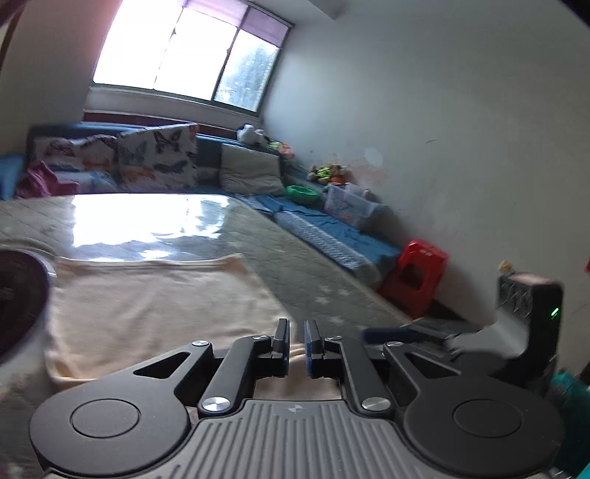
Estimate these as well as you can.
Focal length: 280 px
Question: Which is the more faraway one, the spot at pixel x=255, y=28 or the spot at pixel x=346, y=251? Use a full sentence.
Answer: Given the spot at pixel x=255, y=28 and the spot at pixel x=346, y=251, the farther one from the lens is the spot at pixel x=255, y=28.

Question: Is the spot at pixel x=335, y=73 less than 10 feet away from where the picture was taken? Answer yes or no.
Answer: Yes.

Question: From the camera, how far is the spot at pixel x=158, y=185? Use a full sentence.
Answer: Seen from the camera, the spot at pixel x=158, y=185 lies at a depth of 5.4 feet.

Question: Could you figure out which of the spot at pixel x=214, y=108 and the spot at pixel x=422, y=112 is farther away? Use a full sentence.
Answer: Checking the spot at pixel x=214, y=108 against the spot at pixel x=422, y=112, the farther from the camera turns out to be the spot at pixel x=214, y=108.

Question: From the spot at pixel x=335, y=73, how far is the spot at pixel x=158, y=185? Use a full sentence.
Answer: The spot at pixel x=335, y=73 and the spot at pixel x=158, y=185 sit about 6.5 feet from each other.

Question: Camera-to-spot at pixel x=342, y=121 range? Use a full sentence.
Answer: From the look of it, the spot at pixel x=342, y=121 is 7.6 feet from the camera.

